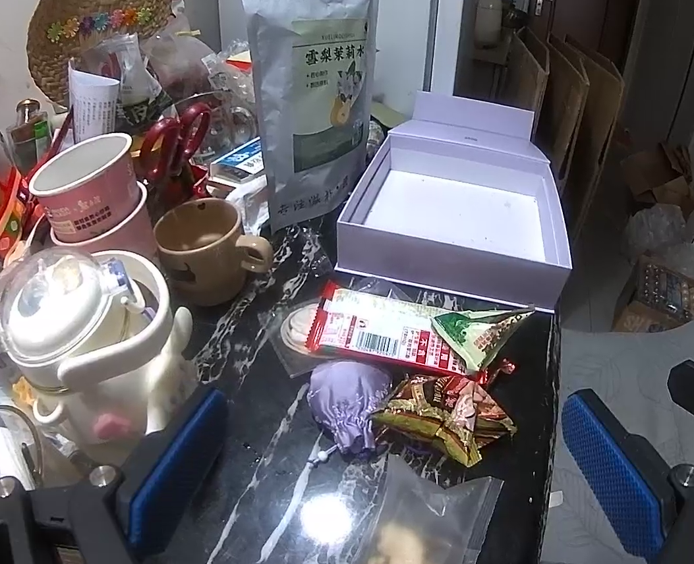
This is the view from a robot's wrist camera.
[request] I need to know which of the red snack packet near x=387, y=337 and the silver tea pouch near x=314, y=89 is farther from the camera.
[reply] The silver tea pouch
[request] Which of the black marble counter near x=261, y=485 and the white kettle near x=90, y=333 is the camera farther from?
[reply] The black marble counter
[request] What distance separates pixel x=163, y=499 from the camera (metres)?
[reply] 0.072 meters
[request] Depth of the green triangular packet near x=476, y=330 from the viewer (metres)?
[reply] 0.279 meters
[request] What's the z-distance of the brown-gold wrapper near x=446, y=416 from the camera (metres)?
[reply] 0.243 meters
